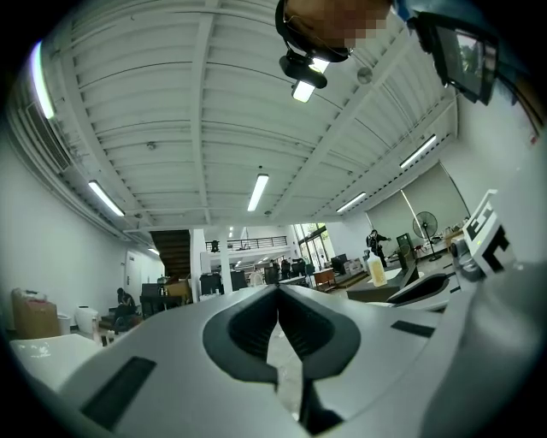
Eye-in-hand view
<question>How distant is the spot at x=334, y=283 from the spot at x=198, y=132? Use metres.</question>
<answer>5.26</answer>
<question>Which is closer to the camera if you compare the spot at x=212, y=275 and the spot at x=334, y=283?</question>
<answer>spot at x=212, y=275</answer>
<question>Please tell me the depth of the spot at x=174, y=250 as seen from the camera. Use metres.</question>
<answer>3.87</answer>
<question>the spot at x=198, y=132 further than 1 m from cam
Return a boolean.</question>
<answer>true</answer>
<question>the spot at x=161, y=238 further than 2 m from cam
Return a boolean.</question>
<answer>true</answer>
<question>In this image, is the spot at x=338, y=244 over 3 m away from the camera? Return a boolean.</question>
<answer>true</answer>
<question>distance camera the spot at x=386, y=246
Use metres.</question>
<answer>4.24</answer>
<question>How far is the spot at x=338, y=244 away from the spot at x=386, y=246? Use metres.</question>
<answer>2.15</answer>
